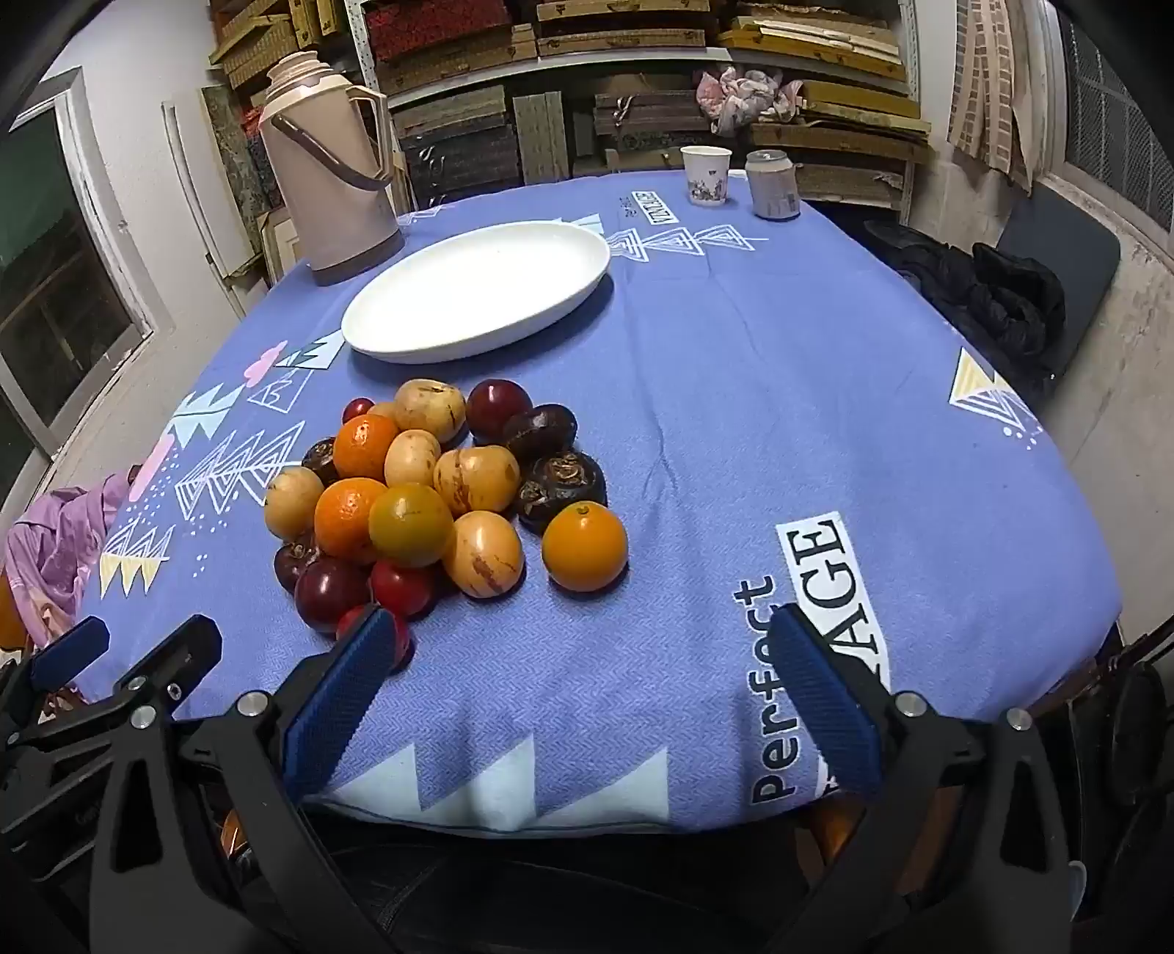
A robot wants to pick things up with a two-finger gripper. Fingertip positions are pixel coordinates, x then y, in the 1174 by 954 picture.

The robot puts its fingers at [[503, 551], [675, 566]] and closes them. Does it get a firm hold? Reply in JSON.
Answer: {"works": false, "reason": "blocked"}

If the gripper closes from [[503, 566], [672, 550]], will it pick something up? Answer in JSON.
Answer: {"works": false, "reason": "blocked"}

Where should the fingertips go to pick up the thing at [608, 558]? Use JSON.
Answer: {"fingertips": [[531, 564], [641, 547]]}

